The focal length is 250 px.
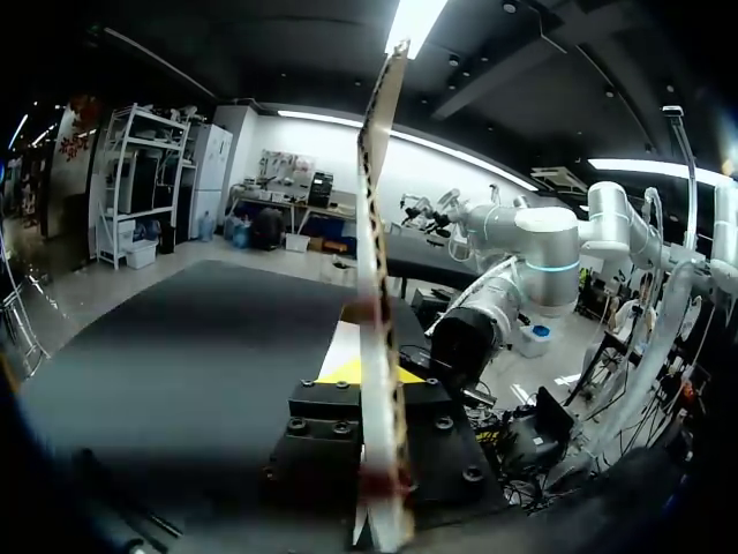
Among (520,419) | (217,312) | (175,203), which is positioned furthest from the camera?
(175,203)

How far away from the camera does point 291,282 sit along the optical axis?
67.4 cm

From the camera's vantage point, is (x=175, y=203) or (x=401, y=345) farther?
(x=175, y=203)

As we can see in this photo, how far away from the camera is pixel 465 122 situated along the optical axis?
13.372ft

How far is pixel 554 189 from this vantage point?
177.74 inches

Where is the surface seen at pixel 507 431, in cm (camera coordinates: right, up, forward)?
(63.1, -74.0, 81.0)

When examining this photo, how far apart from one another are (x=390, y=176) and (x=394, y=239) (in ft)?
10.039

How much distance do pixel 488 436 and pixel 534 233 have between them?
3.879ft

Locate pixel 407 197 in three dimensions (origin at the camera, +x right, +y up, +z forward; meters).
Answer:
(0.722, 1.433, 4.629)

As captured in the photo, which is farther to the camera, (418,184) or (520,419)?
(418,184)

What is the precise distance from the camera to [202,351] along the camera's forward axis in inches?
11.89

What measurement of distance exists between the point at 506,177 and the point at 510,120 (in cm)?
177.8

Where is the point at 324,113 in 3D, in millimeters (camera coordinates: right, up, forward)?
(-872, 2950, 3848)

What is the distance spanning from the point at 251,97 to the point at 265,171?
5.422ft

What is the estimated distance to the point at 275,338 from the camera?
40.1cm

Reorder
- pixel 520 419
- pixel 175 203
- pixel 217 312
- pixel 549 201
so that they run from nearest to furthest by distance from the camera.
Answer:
pixel 217 312 → pixel 520 419 → pixel 175 203 → pixel 549 201

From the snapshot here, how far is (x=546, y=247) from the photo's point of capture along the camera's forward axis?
1.009 ft

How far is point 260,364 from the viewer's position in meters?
0.325

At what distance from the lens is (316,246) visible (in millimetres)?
4193

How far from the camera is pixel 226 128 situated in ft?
11.594

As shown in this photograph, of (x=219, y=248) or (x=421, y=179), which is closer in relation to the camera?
(x=219, y=248)

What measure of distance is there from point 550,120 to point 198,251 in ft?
19.217

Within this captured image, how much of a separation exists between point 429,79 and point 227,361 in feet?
14.063
